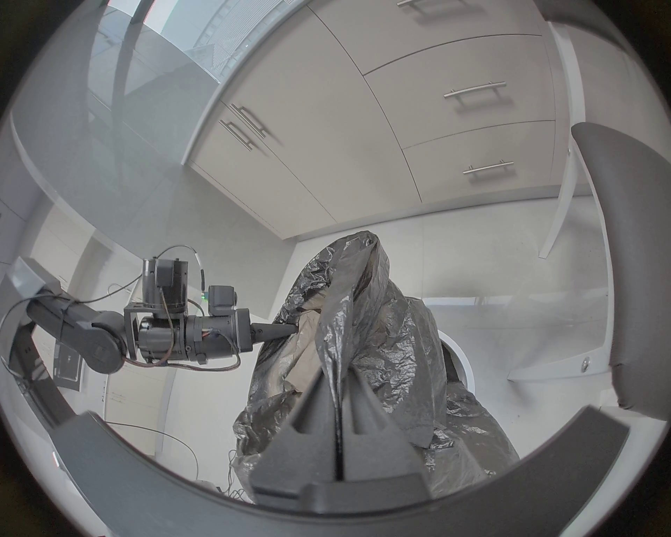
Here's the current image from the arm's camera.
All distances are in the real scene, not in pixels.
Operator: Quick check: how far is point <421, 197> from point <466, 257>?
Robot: My estimate is 252 millimetres.
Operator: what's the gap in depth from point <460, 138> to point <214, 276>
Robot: It's 384 millimetres farther away.
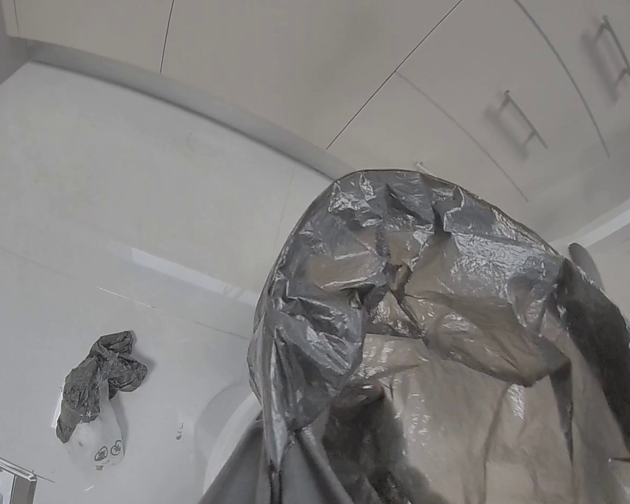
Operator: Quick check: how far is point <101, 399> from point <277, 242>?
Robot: My estimate is 424 millimetres.
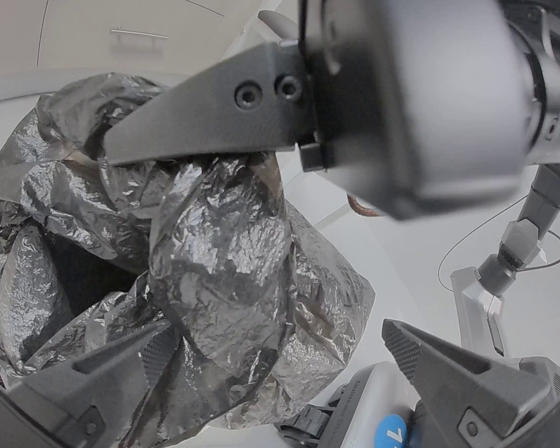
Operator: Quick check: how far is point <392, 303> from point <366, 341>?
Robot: My estimate is 407 millimetres.
